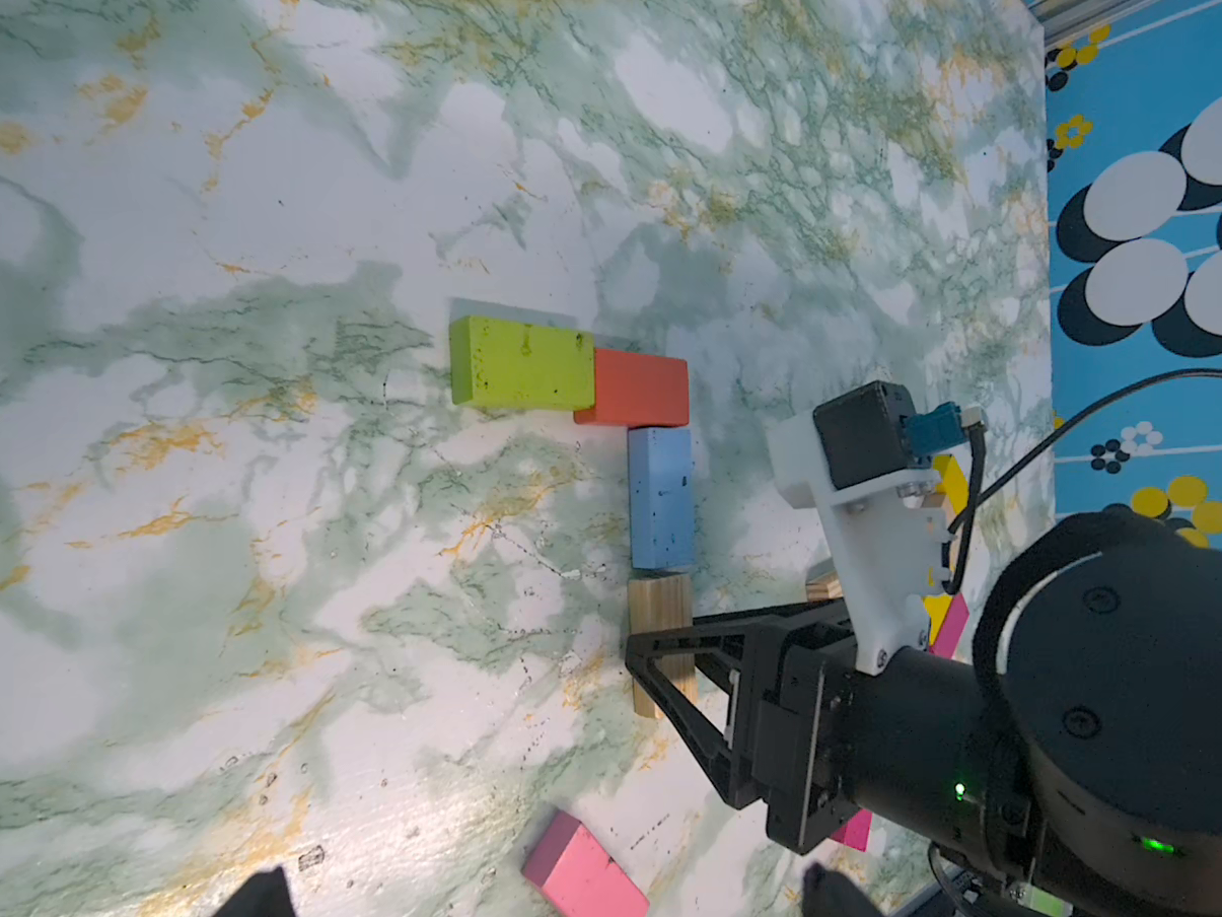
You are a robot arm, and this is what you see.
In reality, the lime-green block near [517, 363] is 1.2 inches wide.
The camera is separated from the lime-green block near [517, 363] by 10.4 inches.
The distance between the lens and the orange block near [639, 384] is 11.9 inches.
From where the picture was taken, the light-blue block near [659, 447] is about 12.3 inches away.
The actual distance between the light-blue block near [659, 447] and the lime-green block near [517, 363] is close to 3.3 inches.
